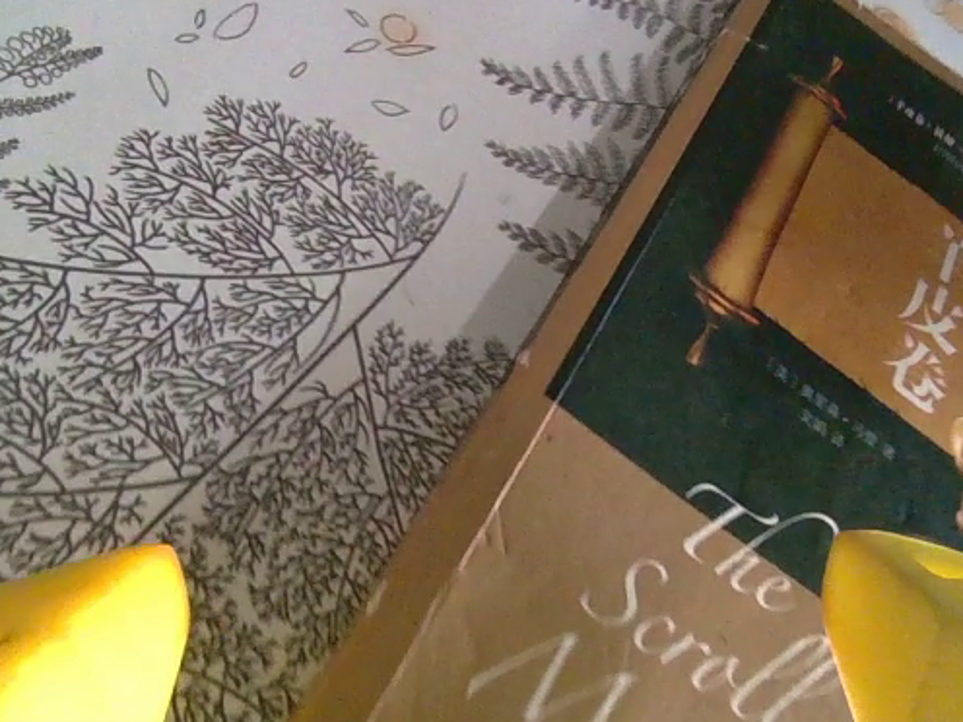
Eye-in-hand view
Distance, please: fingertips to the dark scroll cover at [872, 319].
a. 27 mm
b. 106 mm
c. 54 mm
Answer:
b
